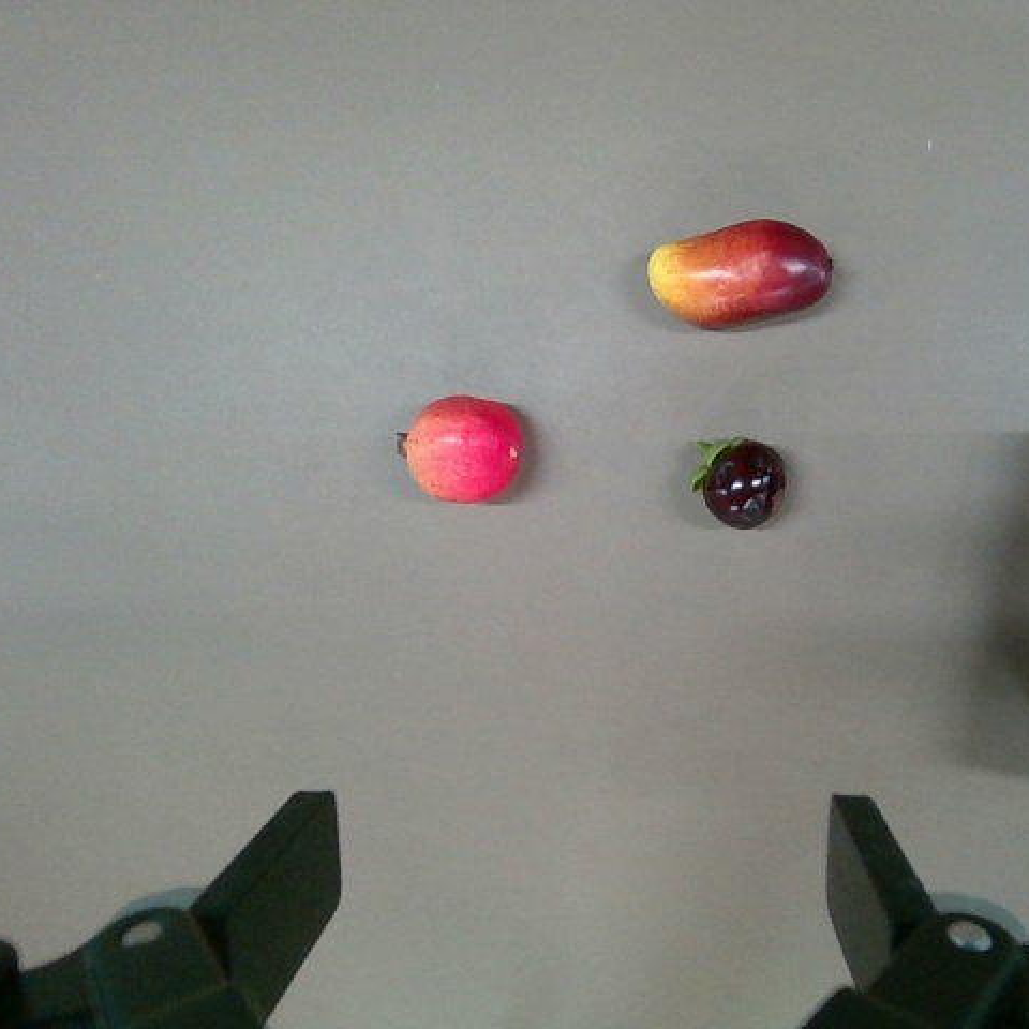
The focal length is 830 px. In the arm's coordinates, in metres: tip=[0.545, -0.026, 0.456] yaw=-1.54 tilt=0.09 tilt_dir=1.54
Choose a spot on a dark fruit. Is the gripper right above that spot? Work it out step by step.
Dark fruit: pixel (740, 476)
Where the gripper would land: (676, 554)
Gap right in the image ≈ 0.046 m
Gap up in the image ≈ 0.059 m
Image right, in the arm's axes = (cos(yaw), sin(yaw)) = (cos(-1.54), sin(-1.54)) = (0.031, -1.000)
Image up, in the arm's axes = (-sin(yaw), cos(yaw)) = (1.000, 0.031)
Move = gap right × image right + gap up × image up = 0.046 × (0.031, -1.000) + 0.059 × (1.000, 0.031) = (0.060, -0.044) m
Target = tip + move = (0.545, -0.026) + (0.060, -0.044) = (0.605, -0.070) m
Length of the move = √(0.060² + (-0.044)²) = 0.074 m
Lined up (within 0.02 m)? 0.074 ≥ 0.02, so no
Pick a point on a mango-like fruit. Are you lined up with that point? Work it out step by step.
Mango-like fruit: pixel (753, 269)
Where the gripper would land: (676, 554)
Gap right in the image ≈ 0.055 m
Gap up in the image ≈ 0.194 m
Image right, in the arm's axes = (cos(yaw), sin(yaw)) = (cos(-1.54), sin(-1.54)) = (0.031, -1.000)
Image up, in the arm's axes = (-sin(yaw), cos(yaw)) = (1.000, 0.031)
Move = gap right × image right + gap up × image up = 0.055 × (0.031, -1.000) + 0.194 × (1.000, 0.031) = (0.196, -0.049) m
Target = tip + move = (0.545, -0.026) + (0.196, -0.049) = (0.741, -0.075) m
Length of the move = √(0.196² + (-0.049)²) = 0.202 m
Lined up (within 0.02 m)? 0.202 ≥ 0.02, so no
